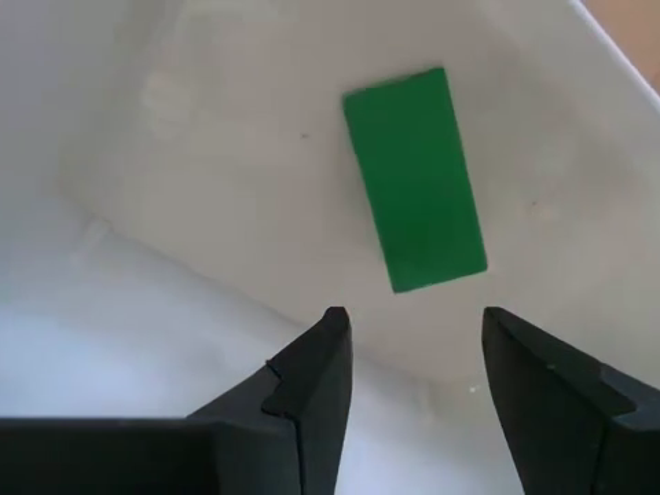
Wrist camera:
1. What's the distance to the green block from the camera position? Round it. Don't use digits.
five inches
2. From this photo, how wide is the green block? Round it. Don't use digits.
one inch
